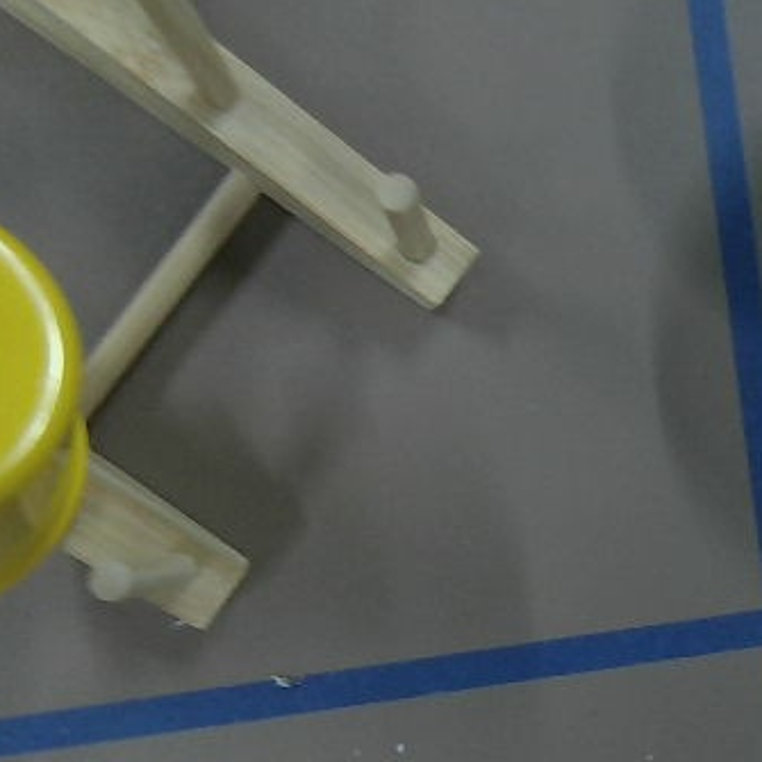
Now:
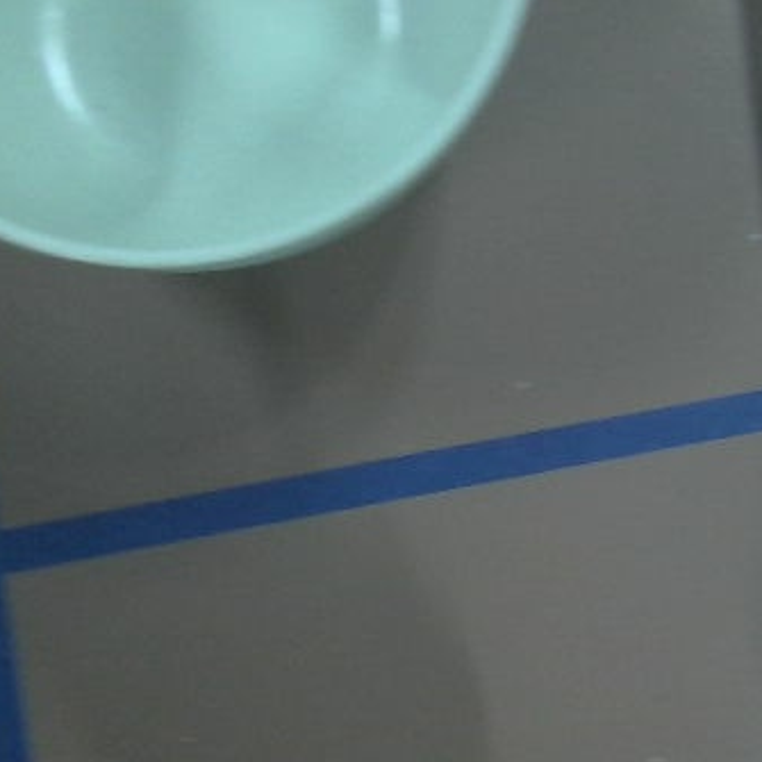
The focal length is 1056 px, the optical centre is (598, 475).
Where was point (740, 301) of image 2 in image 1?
out of view
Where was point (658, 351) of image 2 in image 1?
out of view
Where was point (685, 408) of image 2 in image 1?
out of view
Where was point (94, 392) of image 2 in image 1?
out of view
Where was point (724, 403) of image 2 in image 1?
out of view
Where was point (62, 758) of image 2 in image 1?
out of view
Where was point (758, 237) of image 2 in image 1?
out of view
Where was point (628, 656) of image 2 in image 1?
out of view
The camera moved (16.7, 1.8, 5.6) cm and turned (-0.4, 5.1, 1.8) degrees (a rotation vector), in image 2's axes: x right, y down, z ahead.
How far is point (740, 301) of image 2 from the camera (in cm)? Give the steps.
In image 1: out of view, so can't triangulate
Depth ≈ 25.8 cm
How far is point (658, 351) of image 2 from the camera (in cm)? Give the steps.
In image 1: out of view, so can't triangulate
Depth ≈ 25.6 cm
